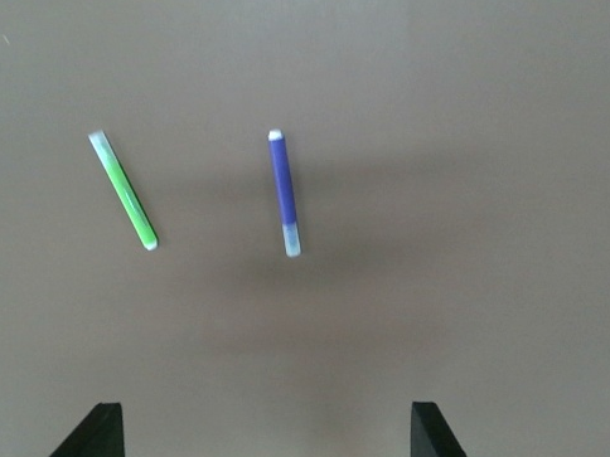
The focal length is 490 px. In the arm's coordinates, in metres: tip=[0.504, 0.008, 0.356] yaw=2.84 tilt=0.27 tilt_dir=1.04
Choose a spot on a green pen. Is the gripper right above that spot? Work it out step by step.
Green pen: pixel (100, 142)
Going straight down, the gripper lands at: (309, 170)
Gap right in the picture ≈ -0.213 m
Gap up in the picture ≈ 0.033 m
Picture right, in the arm's axes = (cos(yaw), sin(yaw)) = (cos(2.84), sin(2.84)) = (-0.955, 0.297)
Picture up, in the arm's axes = (-sin(yaw), cos(yaw)) = (-0.297, -0.955)
Move = gap right × picture right + gap up × picture up = -0.213 × (-0.955, 0.297) + 0.033 × (-0.297, -0.955) = (0.194, -0.095) m
New position = tip + move = (0.504, 0.008) + (0.194, -0.095) = (0.698, -0.087) m
Distance to move = √(0.194² + (-0.095)²) = 0.216 m
Lined up (within 0.02 m)? 0.216 ≥ 0.02, so no
